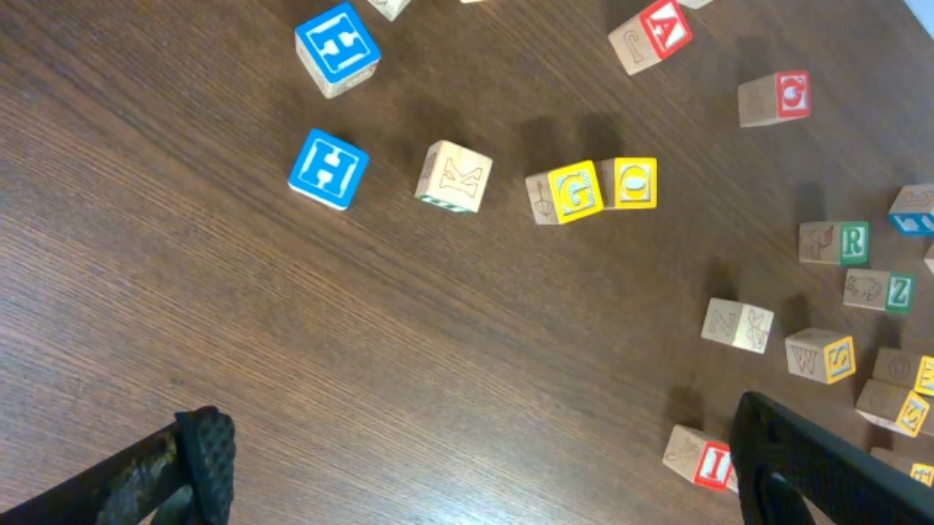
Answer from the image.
Query: What gripper opening do I need for the cube located at (332,162)?
a. 1 inch
b. 2 inches
c. 3 inches
Result: a
Query: I'd like the distance from the camera to the cube located at (332,162).
a. 3 inches
b. 6 inches
c. 9 inches
d. 4 inches
Result: c
